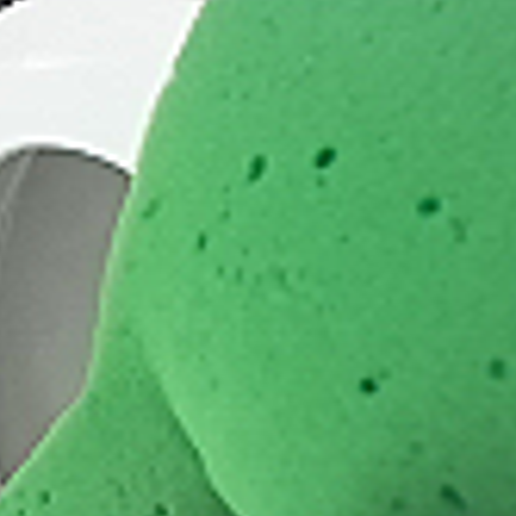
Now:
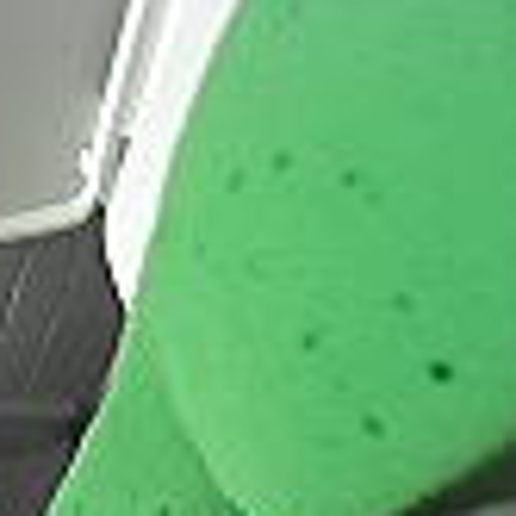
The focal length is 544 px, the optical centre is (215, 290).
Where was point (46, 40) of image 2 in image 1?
out of view
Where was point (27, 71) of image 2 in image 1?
out of view
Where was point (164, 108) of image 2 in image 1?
out of view
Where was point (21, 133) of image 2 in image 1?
out of view
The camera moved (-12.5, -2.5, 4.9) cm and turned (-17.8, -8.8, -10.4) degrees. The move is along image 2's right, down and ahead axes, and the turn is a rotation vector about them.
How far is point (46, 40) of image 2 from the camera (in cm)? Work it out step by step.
Same point in image 1: out of view, so can't triangulate
Estimated depth ≈ 36.4 cm
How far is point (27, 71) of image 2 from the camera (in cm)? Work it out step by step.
Same point in image 1: out of view, so can't triangulate
Estimated depth ≈ 36.9 cm
